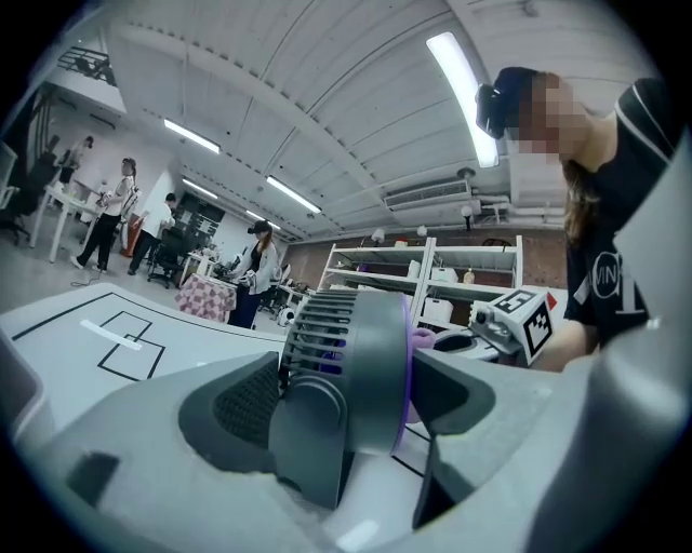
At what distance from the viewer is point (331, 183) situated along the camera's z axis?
113.49 inches

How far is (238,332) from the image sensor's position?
368mm

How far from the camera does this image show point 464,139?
128.7 cm

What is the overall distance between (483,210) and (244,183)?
16.593ft

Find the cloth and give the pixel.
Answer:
(422, 338)

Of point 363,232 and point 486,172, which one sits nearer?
point 486,172

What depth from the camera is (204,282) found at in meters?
1.296

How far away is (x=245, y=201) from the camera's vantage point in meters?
4.481

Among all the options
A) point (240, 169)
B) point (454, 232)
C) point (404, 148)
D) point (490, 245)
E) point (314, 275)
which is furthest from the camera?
point (314, 275)

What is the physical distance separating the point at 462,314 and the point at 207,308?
9.619ft

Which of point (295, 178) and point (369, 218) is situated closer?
point (295, 178)

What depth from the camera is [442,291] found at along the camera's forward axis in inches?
72.38

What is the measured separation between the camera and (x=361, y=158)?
212.8cm

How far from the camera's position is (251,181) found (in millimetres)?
3429

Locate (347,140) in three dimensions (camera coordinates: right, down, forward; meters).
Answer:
(0.015, -1.775, 1.886)

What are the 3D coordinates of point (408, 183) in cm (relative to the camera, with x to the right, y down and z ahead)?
(97.0, -138.3, 230.6)

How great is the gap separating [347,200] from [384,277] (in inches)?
76.76

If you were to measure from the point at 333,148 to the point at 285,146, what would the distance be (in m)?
0.926
